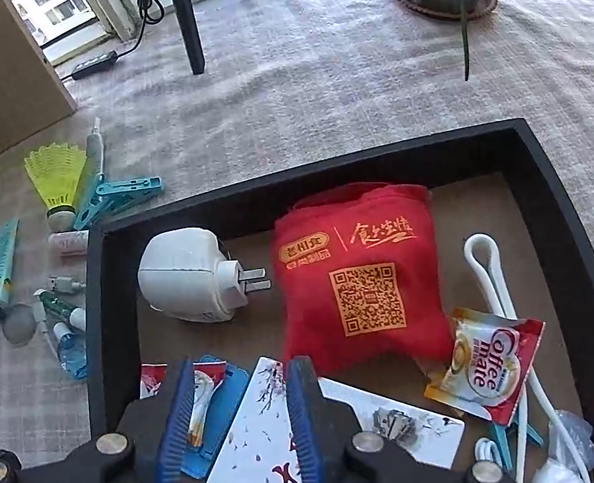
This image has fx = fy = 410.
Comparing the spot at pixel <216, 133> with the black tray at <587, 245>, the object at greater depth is the spot at pixel <216, 133>.
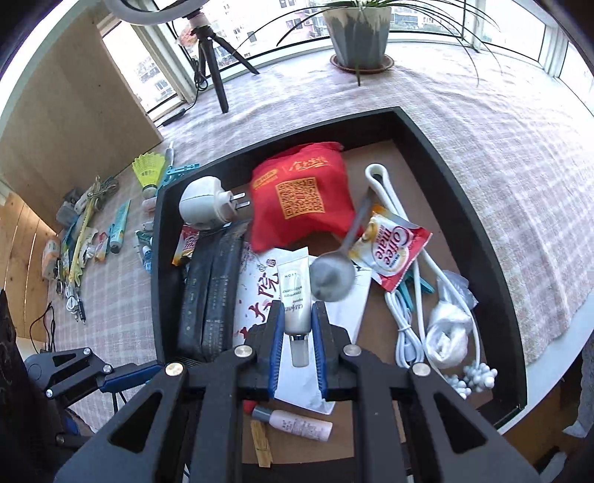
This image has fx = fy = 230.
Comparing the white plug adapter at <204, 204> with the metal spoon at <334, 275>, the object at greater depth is the white plug adapter.
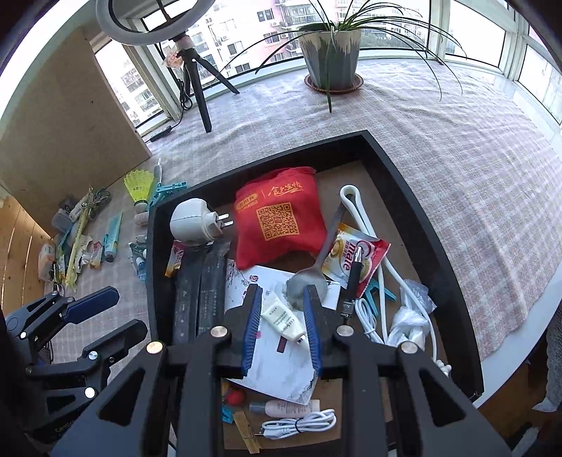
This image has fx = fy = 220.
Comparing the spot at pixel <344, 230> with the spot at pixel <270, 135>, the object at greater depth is the spot at pixel <270, 135>.
